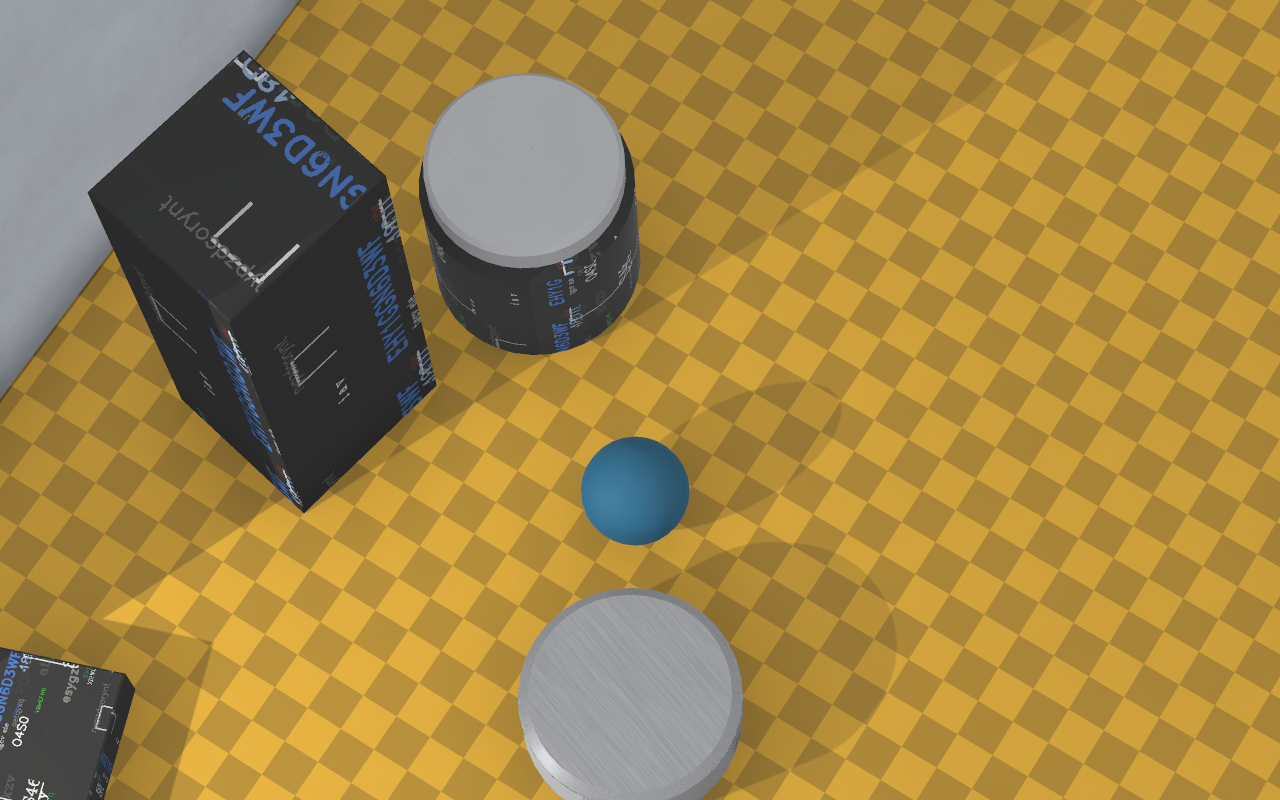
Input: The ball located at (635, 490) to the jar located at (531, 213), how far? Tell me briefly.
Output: distance from the ball located at (635, 490) to the jar located at (531, 213) is roughly 0.4ft
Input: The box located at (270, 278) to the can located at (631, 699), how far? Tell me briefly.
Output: distance from the box located at (270, 278) to the can located at (631, 699) is roughly 0.8ft
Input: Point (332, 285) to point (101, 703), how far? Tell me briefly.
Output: distance from point (332, 285) to point (101, 703) is roughly 0.7ft
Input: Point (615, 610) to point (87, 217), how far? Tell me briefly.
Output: distance from point (615, 610) to point (87, 217) is roughly 0.9ft
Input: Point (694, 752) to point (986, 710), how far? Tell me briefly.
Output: distance from point (694, 752) to point (986, 710) is roughly 0.4ft
